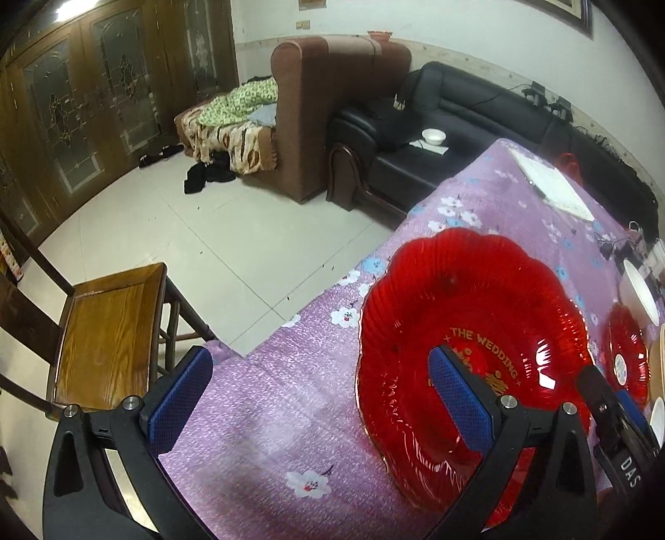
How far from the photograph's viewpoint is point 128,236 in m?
1.357

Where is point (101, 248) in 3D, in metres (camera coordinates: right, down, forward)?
(-1.531, -0.171, 1.308)

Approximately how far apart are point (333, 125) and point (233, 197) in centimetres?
77.1

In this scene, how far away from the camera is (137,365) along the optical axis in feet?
1.313

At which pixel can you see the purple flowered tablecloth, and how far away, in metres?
[291,374], 0.150 metres

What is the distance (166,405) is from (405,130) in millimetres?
1364

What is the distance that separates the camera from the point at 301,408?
0.445ft

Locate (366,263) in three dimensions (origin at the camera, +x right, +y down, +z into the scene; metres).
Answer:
(0.038, -0.007, 0.208)

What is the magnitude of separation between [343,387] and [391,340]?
0.041 metres

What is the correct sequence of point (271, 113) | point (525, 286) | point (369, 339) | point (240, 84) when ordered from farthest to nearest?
point (240, 84) → point (271, 113) → point (525, 286) → point (369, 339)

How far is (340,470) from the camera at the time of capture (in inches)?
4.56

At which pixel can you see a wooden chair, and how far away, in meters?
(108, 332), 0.443 meters

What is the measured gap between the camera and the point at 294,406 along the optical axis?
13.7 cm

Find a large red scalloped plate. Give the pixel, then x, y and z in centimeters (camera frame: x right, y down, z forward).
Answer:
[470, 332], at (11.5, 4.6, 16.7)

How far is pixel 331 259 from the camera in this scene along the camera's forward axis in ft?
3.943

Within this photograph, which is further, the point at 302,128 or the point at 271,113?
the point at 271,113

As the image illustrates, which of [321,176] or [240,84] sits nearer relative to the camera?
[321,176]

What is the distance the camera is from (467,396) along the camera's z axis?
71 millimetres

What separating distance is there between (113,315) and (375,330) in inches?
25.12

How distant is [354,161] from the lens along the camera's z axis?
1160 millimetres
